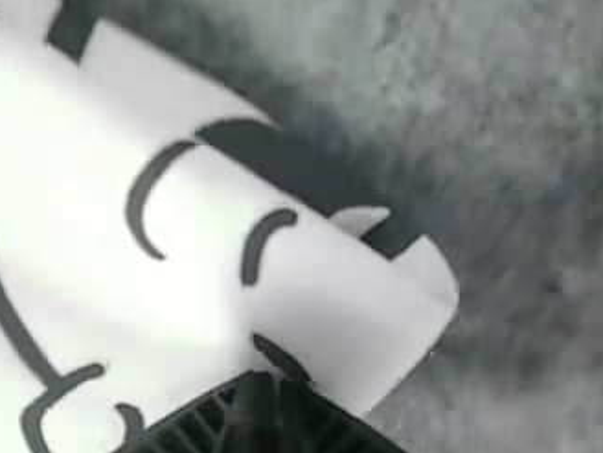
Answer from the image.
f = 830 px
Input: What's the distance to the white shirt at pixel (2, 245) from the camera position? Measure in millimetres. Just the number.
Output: 114
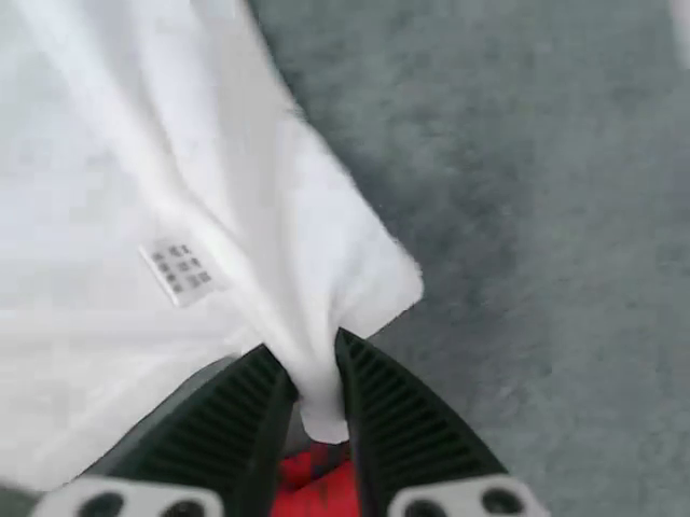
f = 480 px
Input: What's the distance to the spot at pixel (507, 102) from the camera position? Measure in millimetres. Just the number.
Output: 237
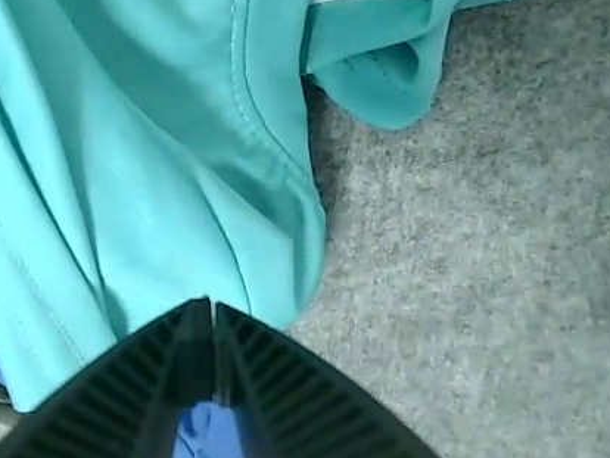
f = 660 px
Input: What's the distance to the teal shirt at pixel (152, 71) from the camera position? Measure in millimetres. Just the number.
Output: 151
